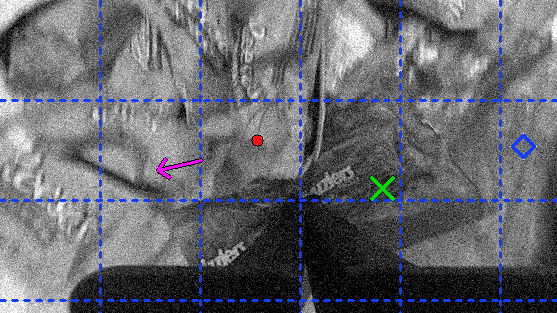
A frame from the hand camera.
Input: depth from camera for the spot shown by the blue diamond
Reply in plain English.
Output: The spot shown by the blue diamond is at a depth of 4.3 inches.
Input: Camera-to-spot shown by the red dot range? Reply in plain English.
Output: Looking through the camera, the spot shown by the red dot is about 3.7 inches away.
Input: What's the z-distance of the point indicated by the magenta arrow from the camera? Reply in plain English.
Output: The distance from the camera to the point indicated by the magenta arrow is 3.5 inches.
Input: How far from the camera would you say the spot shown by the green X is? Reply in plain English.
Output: The camera sees the spot shown by the green X at a depth of 4.1 inches.
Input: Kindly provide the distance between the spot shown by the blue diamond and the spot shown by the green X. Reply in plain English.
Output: The vector from the spot shown by the blue diamond to the spot shown by the green X has a length of 2.3 inches.
